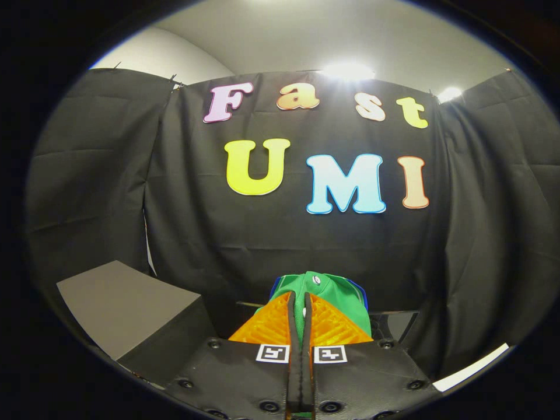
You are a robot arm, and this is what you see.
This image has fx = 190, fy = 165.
Question: Pick the farther one: the spot at pixel (x=176, y=166) or the spot at pixel (x=378, y=273).
Answer: The spot at pixel (x=176, y=166)

Question: Pick the farther one: the spot at pixel (x=226, y=310) or the spot at pixel (x=411, y=285).
Answer: The spot at pixel (x=226, y=310)

Question: Straight-line distance, the spot at pixel (x=411, y=285) to the spot at pixel (x=378, y=273)?
Answer: 24.9 cm

Question: please estimate depth for the spot at pixel (x=341, y=258)
Answer: 78.2 cm

Question: Estimate the distance that separates the spot at pixel (x=176, y=166) and the spot at pixel (x=290, y=186).
Answer: 61.2 cm

Question: Give me the range from the camera to the spot at pixel (x=290, y=186).
Answer: 84.7 cm

Question: At what distance from the camera does the spot at pixel (x=144, y=208) appear?
Answer: 84.8 cm

